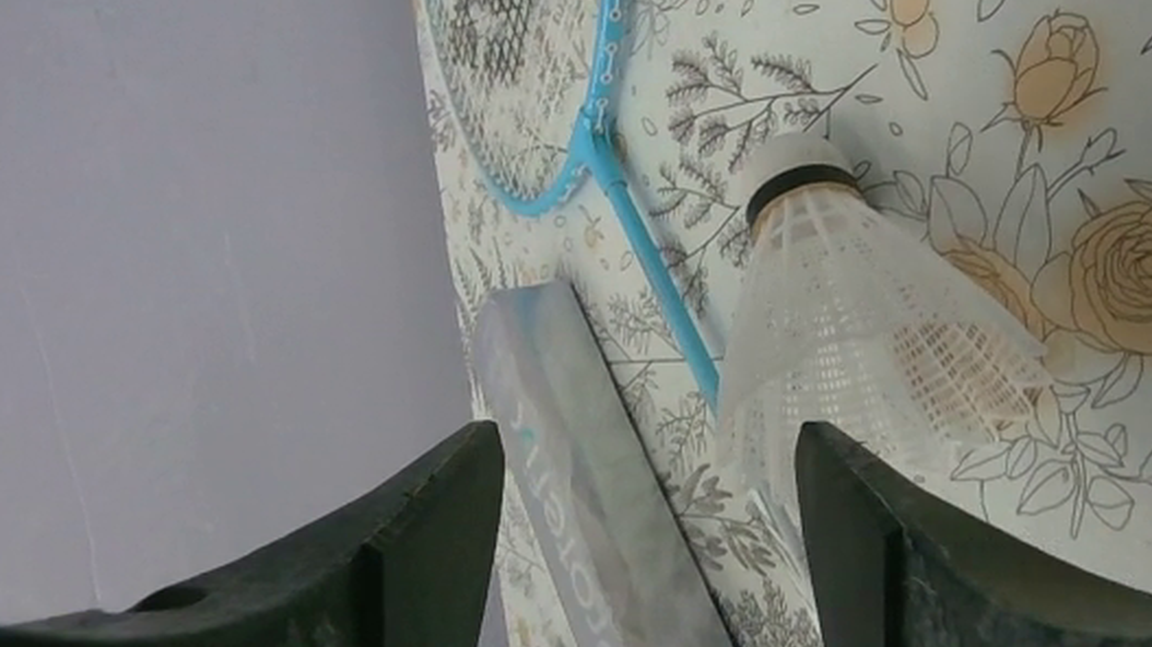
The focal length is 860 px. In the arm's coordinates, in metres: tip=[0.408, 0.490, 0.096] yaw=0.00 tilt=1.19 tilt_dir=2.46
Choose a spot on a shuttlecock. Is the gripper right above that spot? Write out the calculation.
Shuttlecock: at (864, 318)
Going straight down, the gripper lands at: (960, 385)
Gap right in the image ≈ 0.003 m
Gap up in the image ≈ 0.018 m
Image right, in the arm's axes = (cos(yaw), sin(yaw)) = (cos(0.00), sin(0.00)) = (1.000, 0.000)
Image up, in the arm's axes = (-sin(yaw), cos(yaw)) = (0.000, 1.000)
Move = gap right × image right + gap up × image up = 0.003 × (1.000, 0.000) + 0.018 × (0.000, 1.000) = (0.003, 0.018) m
Goal = tip + move = (0.408, 0.490) + (0.003, 0.018) = (0.411, 0.508) m
Distance to move = √(0.003² + 0.018²) = 0.018 m
Lined up (within 0.02 m)? 0.018 < 0.02, so yes
